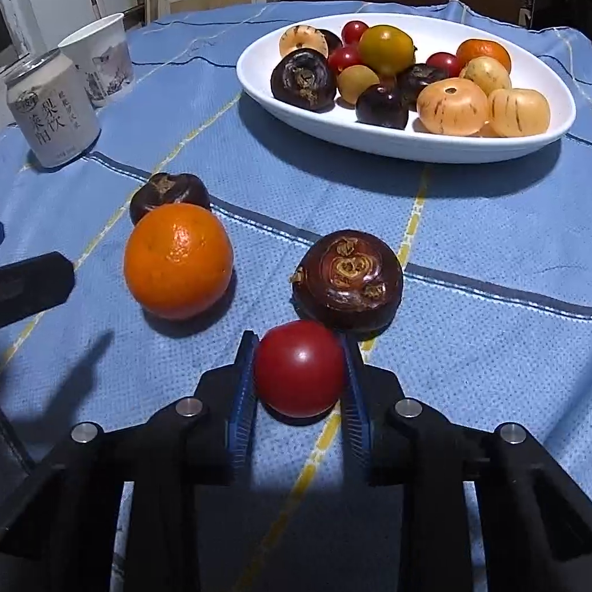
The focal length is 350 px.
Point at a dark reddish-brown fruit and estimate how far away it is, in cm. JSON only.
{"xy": [347, 282], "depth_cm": 12.4}
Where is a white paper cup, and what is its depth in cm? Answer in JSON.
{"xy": [99, 50], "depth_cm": 25.1}
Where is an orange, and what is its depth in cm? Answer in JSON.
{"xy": [178, 259], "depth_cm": 11.8}
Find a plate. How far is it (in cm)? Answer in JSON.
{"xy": [432, 35], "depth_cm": 28.6}
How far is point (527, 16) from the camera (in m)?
0.78
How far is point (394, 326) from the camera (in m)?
0.13
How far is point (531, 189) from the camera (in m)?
0.17
